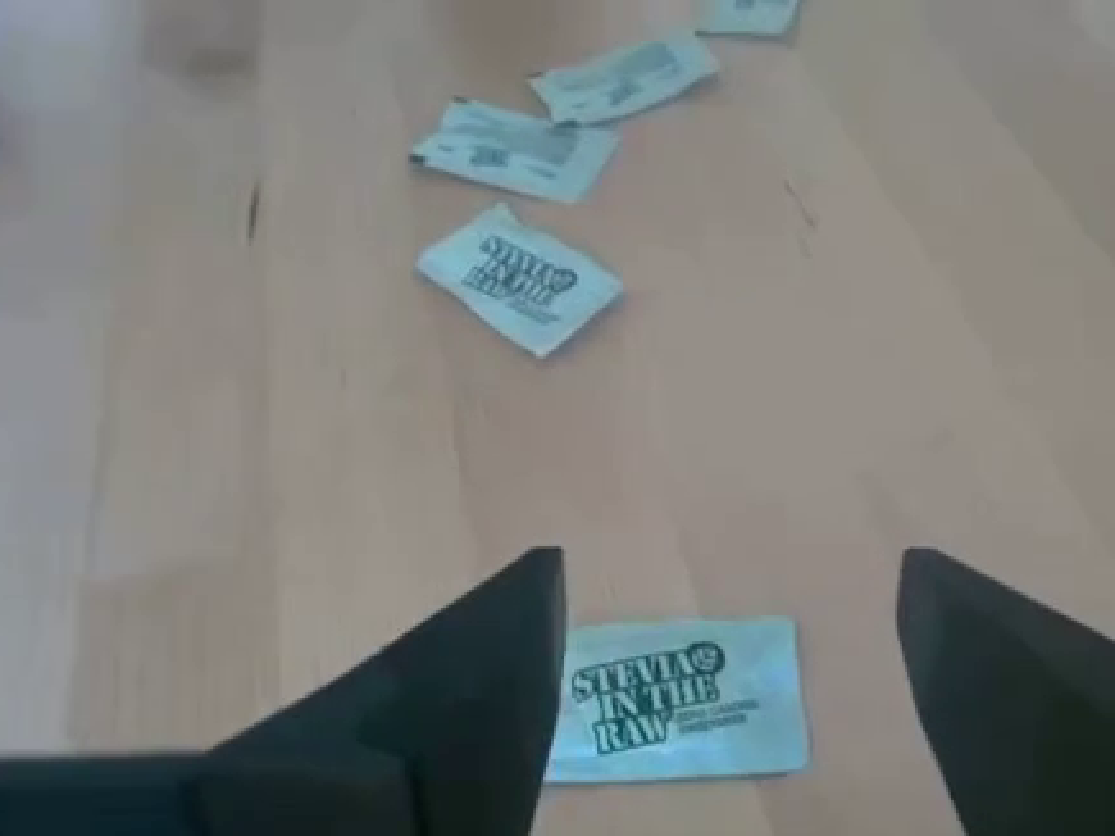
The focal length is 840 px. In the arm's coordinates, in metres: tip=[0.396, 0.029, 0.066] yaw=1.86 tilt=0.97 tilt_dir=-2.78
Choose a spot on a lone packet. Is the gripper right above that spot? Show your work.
Lone packet: at (683, 698)
Spot straight below the gripper: (754, 758)
Offset right in the picture ≈ -0.014 m
Offset up in the picture ≈ 0.013 m
Picture right, in the arm's axes = (cos(yaw), sin(yaw)) = (cos(1.86), sin(1.86)) = (-0.285, 0.958)
Picture up, in the arm's axes = (-sin(yaw), cos(yaw)) = (-0.958, -0.285)
Move = offset right × picture right + offset up × picture up = -0.014 × (-0.285, 0.958) + 0.013 × (-0.958, -0.285) = (-0.008, -0.017) m
New position = tip + move = (0.396, 0.029) + (-0.008, -0.017) = (0.388, 0.012) m
Length of the move = √((-0.008)² + (-0.017)²) = 0.019 m
Lined up (within 0.02 m)? 0.019 < 0.02, so yes
